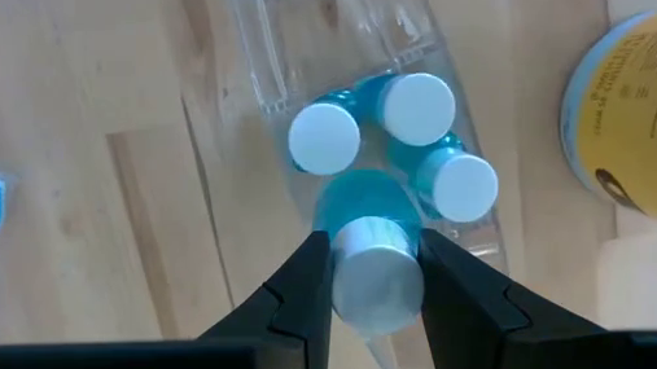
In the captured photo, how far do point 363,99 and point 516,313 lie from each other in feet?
0.349

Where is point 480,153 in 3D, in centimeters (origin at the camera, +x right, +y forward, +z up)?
(8.4, 23.3, 1.7)

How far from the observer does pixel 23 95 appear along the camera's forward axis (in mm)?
219

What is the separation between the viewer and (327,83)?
0.222 metres

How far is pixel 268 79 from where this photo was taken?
8.70 inches

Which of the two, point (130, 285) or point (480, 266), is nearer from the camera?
point (480, 266)

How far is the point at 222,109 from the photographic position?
0.735 feet

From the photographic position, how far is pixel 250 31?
21.6 cm

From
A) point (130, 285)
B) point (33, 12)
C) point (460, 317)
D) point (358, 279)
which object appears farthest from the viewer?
point (130, 285)

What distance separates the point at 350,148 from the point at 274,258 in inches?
5.02

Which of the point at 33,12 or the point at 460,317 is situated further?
the point at 33,12

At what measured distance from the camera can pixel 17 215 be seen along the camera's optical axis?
0.233 m

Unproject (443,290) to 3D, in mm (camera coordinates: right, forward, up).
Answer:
(23, 82, -21)

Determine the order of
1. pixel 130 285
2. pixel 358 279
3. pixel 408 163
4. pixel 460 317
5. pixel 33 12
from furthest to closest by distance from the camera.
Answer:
1. pixel 130 285
2. pixel 33 12
3. pixel 408 163
4. pixel 358 279
5. pixel 460 317

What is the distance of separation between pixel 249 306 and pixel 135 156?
0.616 feet

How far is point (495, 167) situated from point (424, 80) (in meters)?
0.125

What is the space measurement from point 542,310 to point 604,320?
24.6cm

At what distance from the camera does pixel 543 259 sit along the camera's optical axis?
0.248 meters

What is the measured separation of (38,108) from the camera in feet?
0.725

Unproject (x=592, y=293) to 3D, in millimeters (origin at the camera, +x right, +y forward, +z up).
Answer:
(162, 254, -67)

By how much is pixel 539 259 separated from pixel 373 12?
0.171m

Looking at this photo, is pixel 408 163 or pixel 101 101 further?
pixel 101 101

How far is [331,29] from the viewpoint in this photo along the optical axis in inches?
8.51
